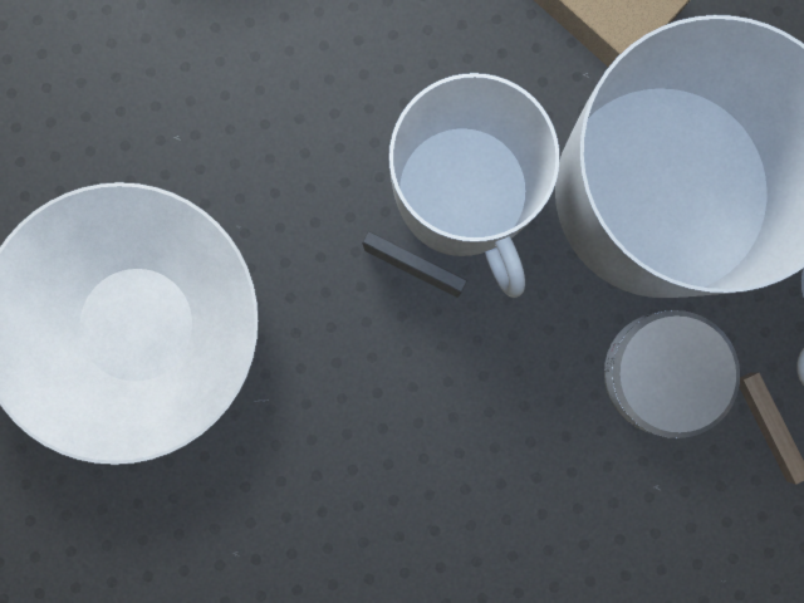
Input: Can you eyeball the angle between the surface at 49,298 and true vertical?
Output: 50 degrees
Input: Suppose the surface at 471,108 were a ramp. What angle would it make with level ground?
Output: 88 degrees
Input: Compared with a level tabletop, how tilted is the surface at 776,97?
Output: 87 degrees
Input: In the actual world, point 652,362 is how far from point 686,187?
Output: 5 inches
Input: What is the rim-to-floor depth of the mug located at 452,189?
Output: 4 inches
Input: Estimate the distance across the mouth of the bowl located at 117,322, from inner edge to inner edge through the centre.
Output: 7 inches
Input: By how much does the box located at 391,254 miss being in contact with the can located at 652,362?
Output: 4 inches
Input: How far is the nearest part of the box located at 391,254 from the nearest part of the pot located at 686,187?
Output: 3 inches
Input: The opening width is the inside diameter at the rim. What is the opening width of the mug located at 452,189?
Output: 4 inches
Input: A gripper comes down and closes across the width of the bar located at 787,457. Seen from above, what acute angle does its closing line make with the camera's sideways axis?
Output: 26 degrees
